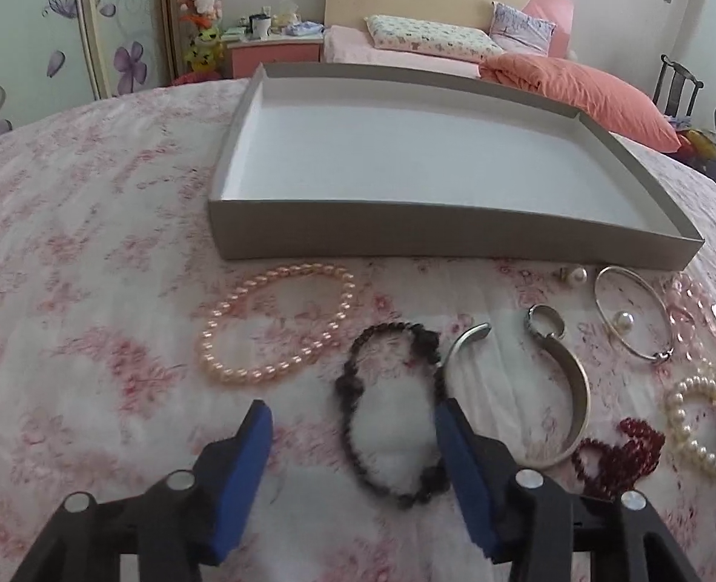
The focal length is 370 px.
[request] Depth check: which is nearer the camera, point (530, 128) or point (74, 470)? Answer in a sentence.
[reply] For point (530, 128) versus point (74, 470), closer to the camera is point (74, 470).
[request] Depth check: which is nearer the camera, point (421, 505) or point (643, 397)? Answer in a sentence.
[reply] For point (421, 505) versus point (643, 397), closer to the camera is point (421, 505).
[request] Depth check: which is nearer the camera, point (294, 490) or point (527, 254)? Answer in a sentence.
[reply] For point (294, 490) versus point (527, 254), closer to the camera is point (294, 490).
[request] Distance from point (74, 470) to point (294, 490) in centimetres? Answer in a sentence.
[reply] A straight line from point (294, 490) to point (74, 470) would be 8.7cm long.
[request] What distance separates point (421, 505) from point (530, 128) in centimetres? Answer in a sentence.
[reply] As the crow flies, point (421, 505) to point (530, 128) is 34.1cm.
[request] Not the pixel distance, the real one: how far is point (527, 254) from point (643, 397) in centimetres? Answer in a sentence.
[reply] The Euclidean distance from point (527, 254) to point (643, 397) measures 9.8cm.
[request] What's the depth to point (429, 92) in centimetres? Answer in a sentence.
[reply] The estimated depth of point (429, 92) from the camera is 30.0cm.
